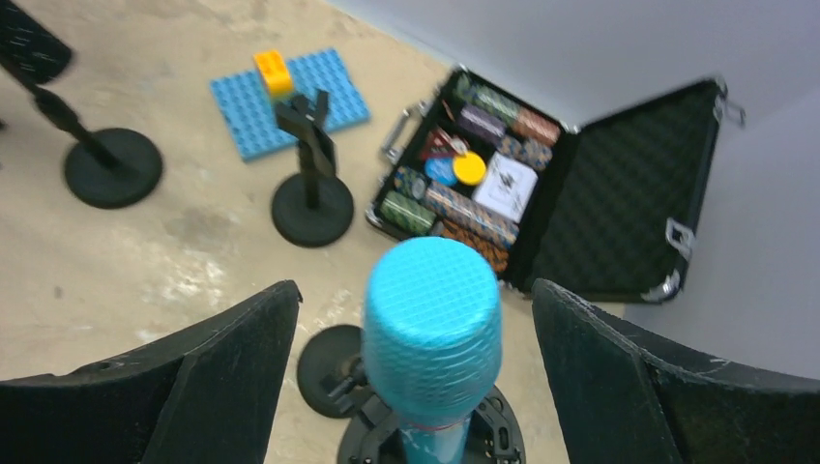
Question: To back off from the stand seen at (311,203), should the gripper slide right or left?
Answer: right

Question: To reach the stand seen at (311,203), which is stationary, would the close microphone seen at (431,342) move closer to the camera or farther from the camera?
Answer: farther

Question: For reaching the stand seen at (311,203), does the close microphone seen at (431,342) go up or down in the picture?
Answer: up

